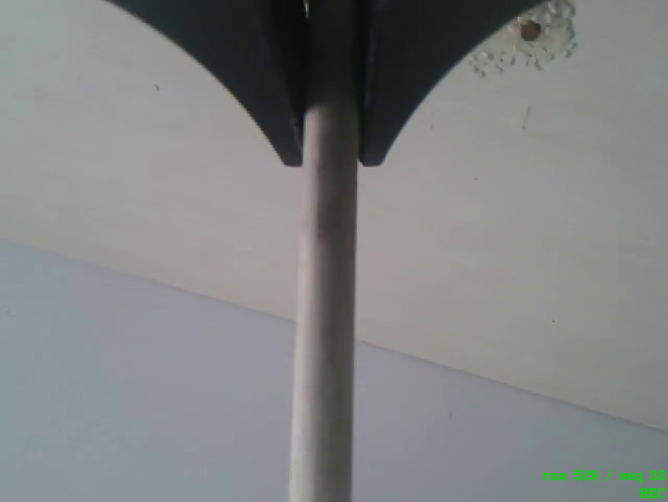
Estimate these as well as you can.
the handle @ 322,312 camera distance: 8.3cm
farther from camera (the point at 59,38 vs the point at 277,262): the point at 277,262
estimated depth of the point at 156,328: 51.9cm
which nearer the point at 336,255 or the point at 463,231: the point at 336,255
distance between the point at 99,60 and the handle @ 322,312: 29.8cm
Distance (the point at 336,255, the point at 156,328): 47.3cm
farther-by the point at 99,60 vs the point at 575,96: 8.3cm
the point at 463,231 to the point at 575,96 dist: 11.1cm
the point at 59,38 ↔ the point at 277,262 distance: 21.5cm
